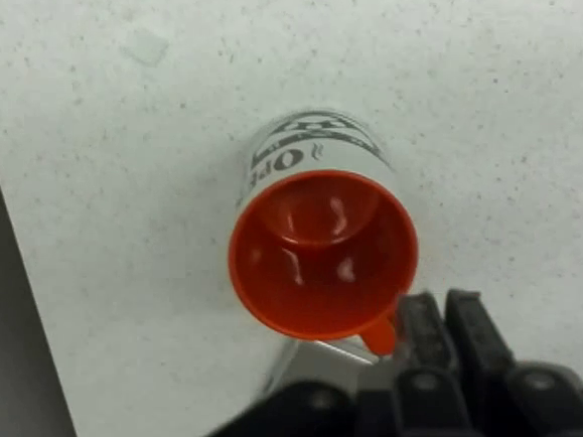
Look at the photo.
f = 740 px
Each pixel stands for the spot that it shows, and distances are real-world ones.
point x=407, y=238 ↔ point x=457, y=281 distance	4.8 inches
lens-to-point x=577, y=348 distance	17.6 inches
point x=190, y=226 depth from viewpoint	16.3 inches
